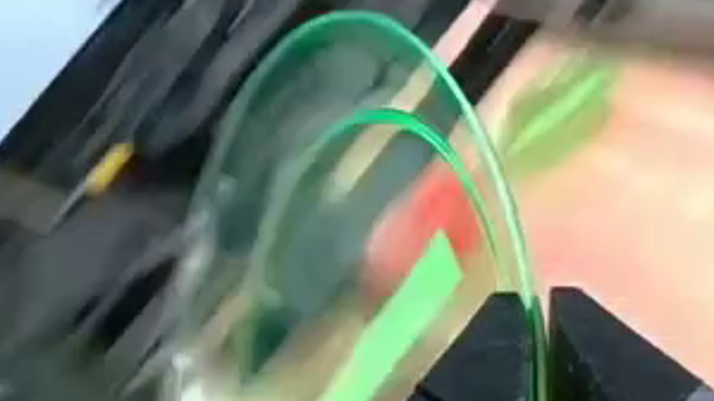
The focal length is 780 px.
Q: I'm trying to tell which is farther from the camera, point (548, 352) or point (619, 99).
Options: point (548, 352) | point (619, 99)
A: point (619, 99)
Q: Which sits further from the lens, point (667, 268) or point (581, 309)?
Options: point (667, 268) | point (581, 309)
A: point (667, 268)
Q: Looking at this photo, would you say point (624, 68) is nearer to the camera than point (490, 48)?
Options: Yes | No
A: Yes
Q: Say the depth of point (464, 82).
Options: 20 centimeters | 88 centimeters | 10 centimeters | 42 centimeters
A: 88 centimeters
